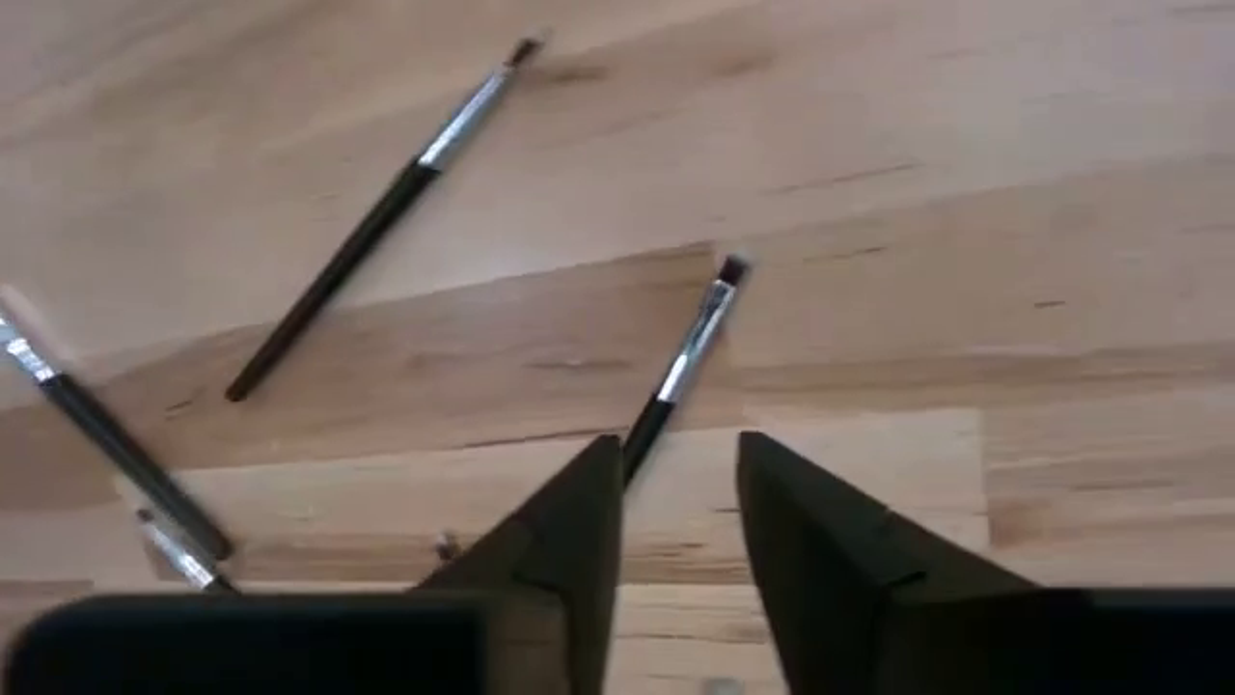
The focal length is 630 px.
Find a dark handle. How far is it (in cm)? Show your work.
Position in the image: (70, 396)
Edge pixels: (53, 379), (229, 555)
Apparent span = sqrt((229 - 53)**2 + (555 - 379)**2) = 249 px
Physical span ~ 8.6 cm
Depth = focal length * physical span / apparent span = 630 * 8.6 / 249 = 21.8 cm
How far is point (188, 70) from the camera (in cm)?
16.7
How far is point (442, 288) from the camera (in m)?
0.164
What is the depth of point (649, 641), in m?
0.178
